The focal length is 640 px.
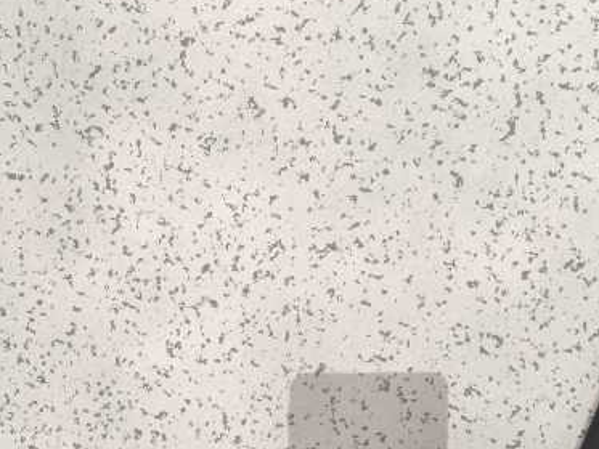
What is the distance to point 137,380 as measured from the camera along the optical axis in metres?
0.154

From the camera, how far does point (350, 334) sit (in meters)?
0.140

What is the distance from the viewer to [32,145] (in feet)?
0.507

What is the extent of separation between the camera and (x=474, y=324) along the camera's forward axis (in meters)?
0.132

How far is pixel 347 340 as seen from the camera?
0.459 ft

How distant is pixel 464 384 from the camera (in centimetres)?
13.4

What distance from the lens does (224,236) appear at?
0.476 feet

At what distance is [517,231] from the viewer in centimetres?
12.8

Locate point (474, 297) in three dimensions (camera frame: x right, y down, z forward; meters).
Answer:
(0.037, 0.015, 0.132)

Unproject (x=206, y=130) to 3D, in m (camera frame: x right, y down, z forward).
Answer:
(-0.020, -0.020, 0.144)

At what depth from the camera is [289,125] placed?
5.47 inches
